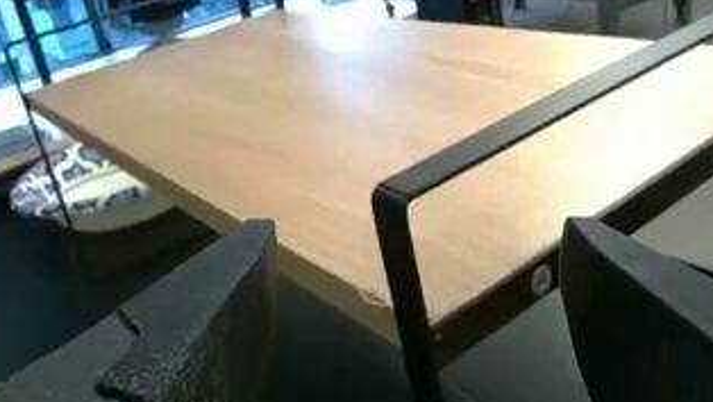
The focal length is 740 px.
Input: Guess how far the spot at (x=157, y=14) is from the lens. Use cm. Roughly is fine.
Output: 373 cm.
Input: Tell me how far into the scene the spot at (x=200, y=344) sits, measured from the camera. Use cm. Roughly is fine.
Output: 7 cm.
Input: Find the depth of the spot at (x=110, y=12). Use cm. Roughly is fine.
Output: 356 cm.
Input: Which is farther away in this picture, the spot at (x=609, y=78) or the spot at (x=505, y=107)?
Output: The spot at (x=505, y=107).
